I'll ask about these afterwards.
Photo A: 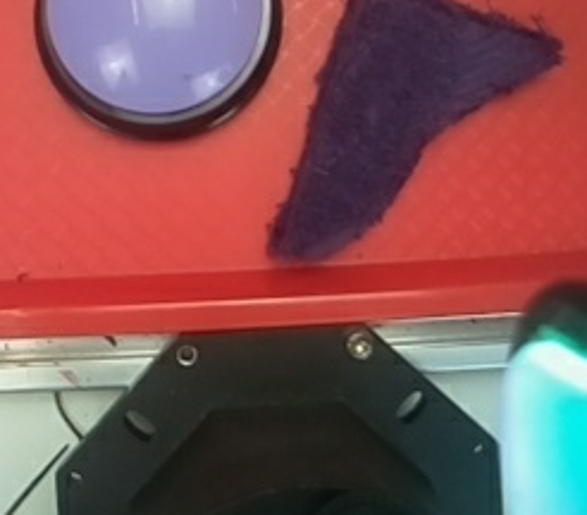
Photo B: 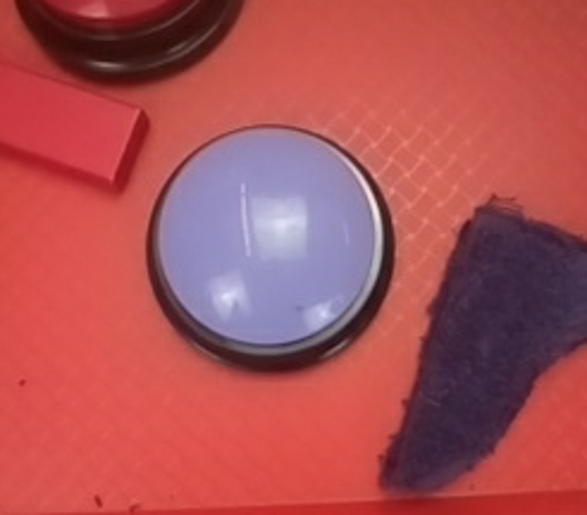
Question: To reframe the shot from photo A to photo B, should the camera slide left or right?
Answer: Left.

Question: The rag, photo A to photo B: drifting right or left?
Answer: Right.

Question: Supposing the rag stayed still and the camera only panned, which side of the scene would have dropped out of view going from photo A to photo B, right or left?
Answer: Right.

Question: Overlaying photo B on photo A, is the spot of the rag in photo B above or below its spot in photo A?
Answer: Below.

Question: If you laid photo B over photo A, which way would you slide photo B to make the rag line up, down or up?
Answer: Up.

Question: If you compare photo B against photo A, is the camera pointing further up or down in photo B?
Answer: Up.

